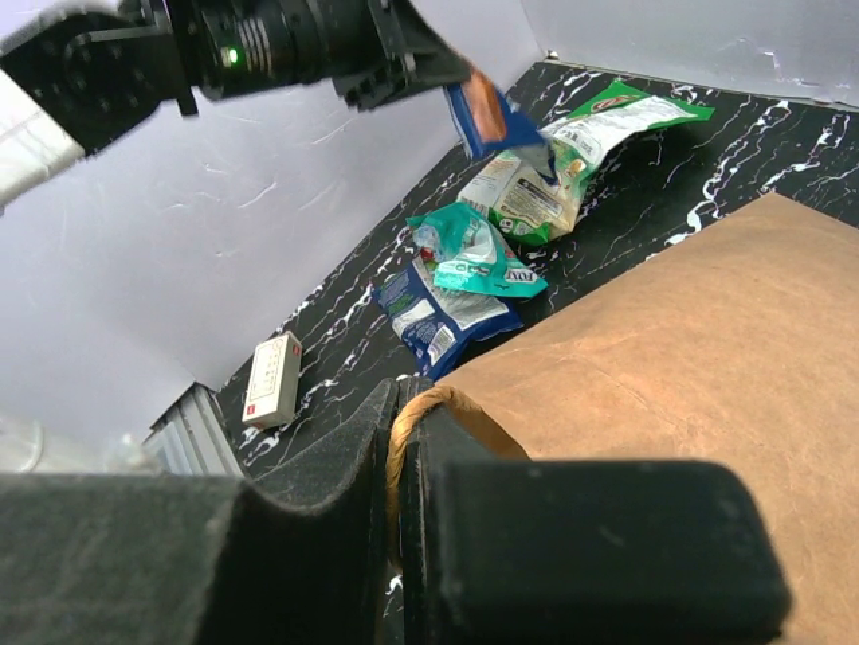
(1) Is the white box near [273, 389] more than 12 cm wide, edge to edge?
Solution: Nope
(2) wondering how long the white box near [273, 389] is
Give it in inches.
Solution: 4.7 in
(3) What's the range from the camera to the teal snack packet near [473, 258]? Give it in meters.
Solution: 0.526 m
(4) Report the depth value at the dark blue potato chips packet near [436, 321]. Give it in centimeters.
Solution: 57.2 cm
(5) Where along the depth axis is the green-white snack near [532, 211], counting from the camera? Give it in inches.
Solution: 23.3 in
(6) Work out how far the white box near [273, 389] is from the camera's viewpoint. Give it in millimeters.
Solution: 648 mm
